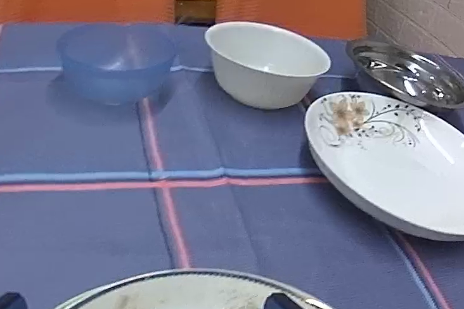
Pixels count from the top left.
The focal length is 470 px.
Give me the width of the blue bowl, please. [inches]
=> 4
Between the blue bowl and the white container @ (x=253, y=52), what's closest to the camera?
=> blue bowl
